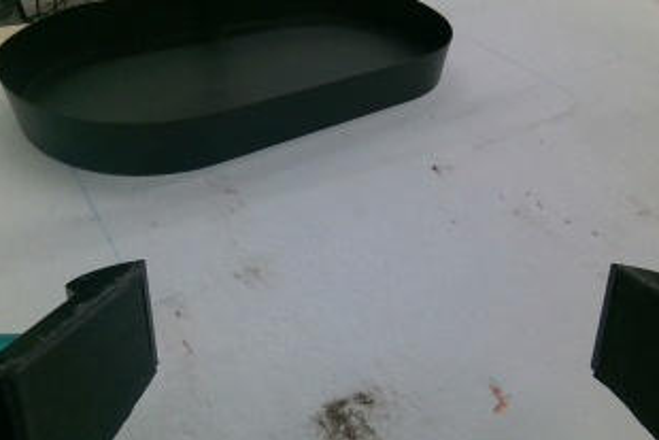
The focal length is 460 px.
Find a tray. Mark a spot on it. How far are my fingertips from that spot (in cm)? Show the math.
Where the fingertips would meet: at (366, 285), depth ≈ 11.4 cm
Tray: at (156, 86), depth ≈ 29.3 cm
Forward = object depth − fingertip depth = 29.3 − 11.4 = 17.9 cm
Right of the fingertips ≈ -11.9 cm
Down from the fingertips ≈ -11.5 cm
Straight-line distance = √(forward² + right² + down²) = √(17.9² + (-11.9)² + (-11.5)²) = 24.4 cm
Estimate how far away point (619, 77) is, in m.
0.377
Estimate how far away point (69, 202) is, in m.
0.214
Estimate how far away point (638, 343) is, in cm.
8.4
